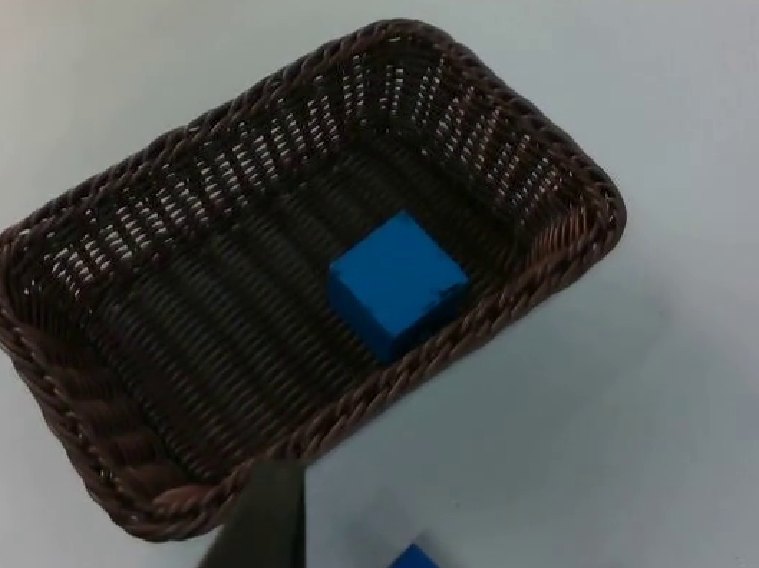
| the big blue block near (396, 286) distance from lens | 42.3 cm. |
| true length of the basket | 29.2 cm. |
